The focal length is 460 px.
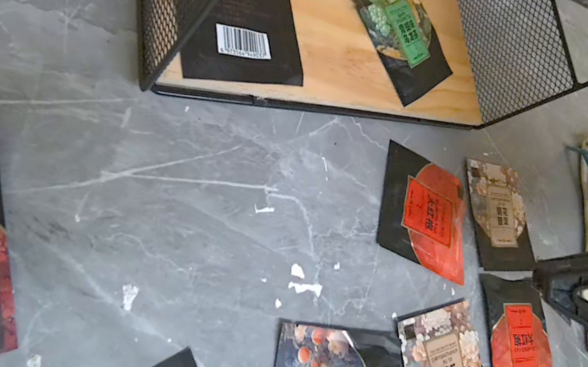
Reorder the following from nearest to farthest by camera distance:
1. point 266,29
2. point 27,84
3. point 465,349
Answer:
point 27,84, point 266,29, point 465,349

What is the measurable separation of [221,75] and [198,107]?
0.022m

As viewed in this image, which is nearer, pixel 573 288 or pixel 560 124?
pixel 573 288

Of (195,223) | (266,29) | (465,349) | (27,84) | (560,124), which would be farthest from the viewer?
(560,124)

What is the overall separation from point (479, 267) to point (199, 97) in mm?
257

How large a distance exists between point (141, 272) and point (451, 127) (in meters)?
0.280

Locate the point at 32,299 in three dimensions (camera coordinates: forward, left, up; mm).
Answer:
(202, 109, -45)

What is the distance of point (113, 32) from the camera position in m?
0.244

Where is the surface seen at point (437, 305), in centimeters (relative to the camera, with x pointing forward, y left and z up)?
(33.9, -10.5, -8.1)

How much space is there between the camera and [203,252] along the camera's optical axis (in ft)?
0.812

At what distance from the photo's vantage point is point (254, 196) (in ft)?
0.891

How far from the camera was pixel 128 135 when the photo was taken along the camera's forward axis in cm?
23.7

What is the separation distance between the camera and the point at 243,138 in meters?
0.276

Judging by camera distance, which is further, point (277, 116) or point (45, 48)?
point (277, 116)

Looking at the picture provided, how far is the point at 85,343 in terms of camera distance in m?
0.209

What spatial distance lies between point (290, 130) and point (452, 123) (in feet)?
0.530

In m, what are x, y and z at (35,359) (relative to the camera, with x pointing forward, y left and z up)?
(0.198, 0.106, -0.066)

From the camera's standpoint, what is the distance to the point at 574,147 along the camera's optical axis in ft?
1.658

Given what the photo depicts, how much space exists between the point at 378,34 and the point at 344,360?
0.214 m

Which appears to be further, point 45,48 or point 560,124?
point 560,124

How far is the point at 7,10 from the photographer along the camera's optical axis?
0.217 m

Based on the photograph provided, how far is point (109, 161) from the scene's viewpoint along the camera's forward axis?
0.754 feet

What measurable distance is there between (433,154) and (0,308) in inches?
11.91
